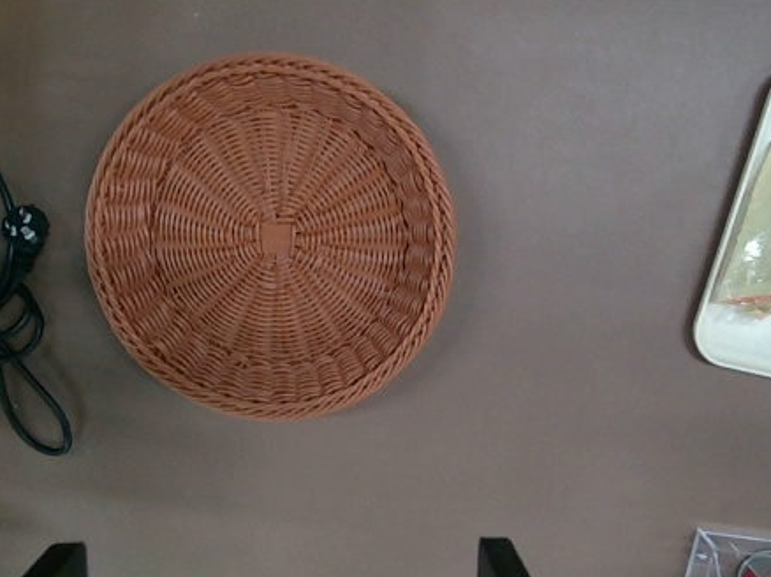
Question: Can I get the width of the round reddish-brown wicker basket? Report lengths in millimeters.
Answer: 295 millimetres

